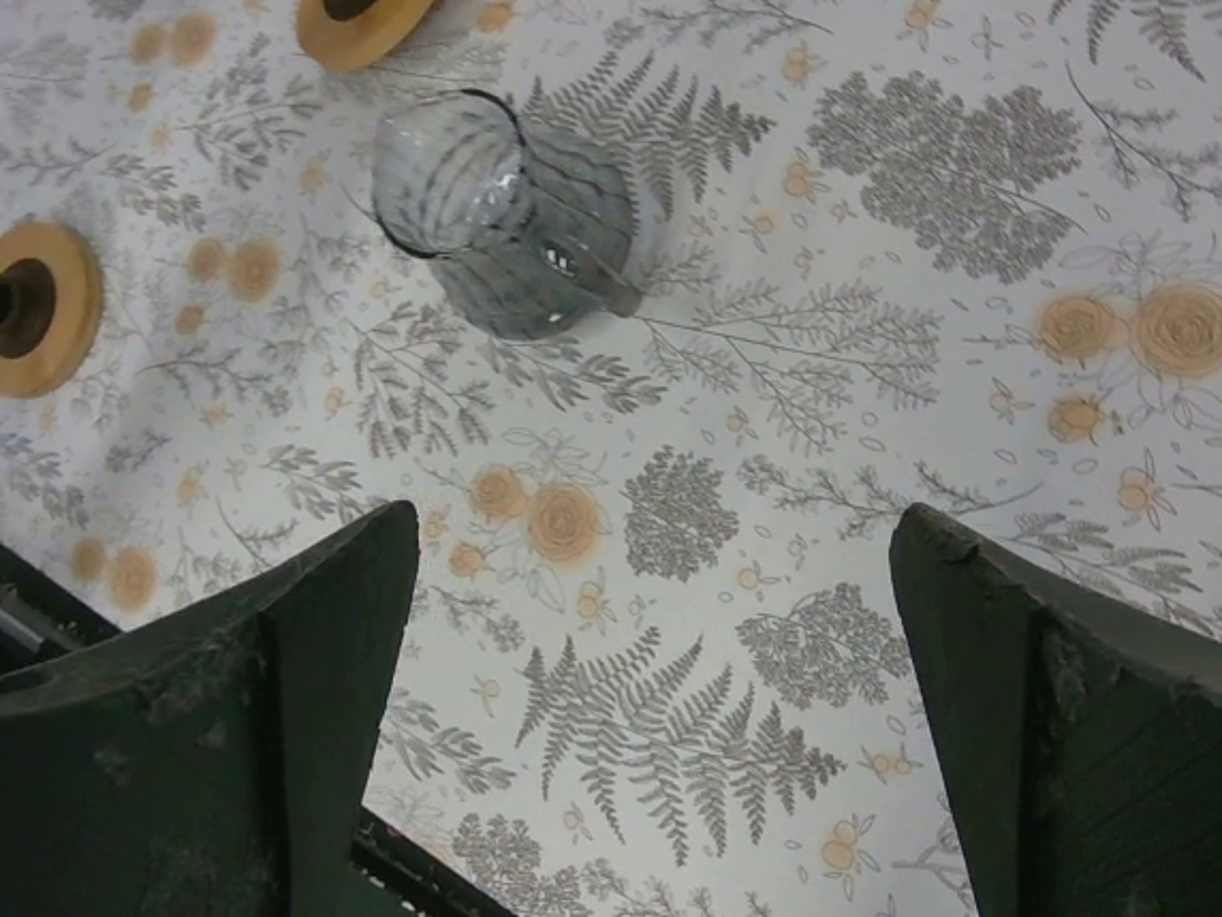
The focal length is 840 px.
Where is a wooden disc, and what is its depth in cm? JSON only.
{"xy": [41, 368], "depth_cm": 54.3}
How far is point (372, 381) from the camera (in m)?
0.469
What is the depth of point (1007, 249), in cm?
36.7
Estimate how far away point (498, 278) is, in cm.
37.1
